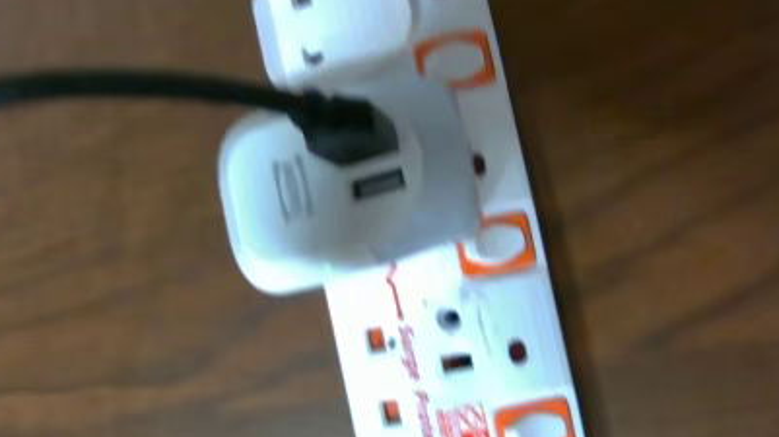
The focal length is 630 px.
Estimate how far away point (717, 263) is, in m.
0.184
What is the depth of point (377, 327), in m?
0.191
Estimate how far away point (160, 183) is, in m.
0.246
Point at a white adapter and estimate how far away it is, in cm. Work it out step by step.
Position in the image: (325, 218)
Edges: (225, 218), (469, 146)
Span in the image = √((469 - 225)² + (218 - 146)²) = 254 px
Physical span ≈ 6.7 cm
Depth = focal length · physical span / span in the image = 630 · 6.7 / 254 = 16.6 cm
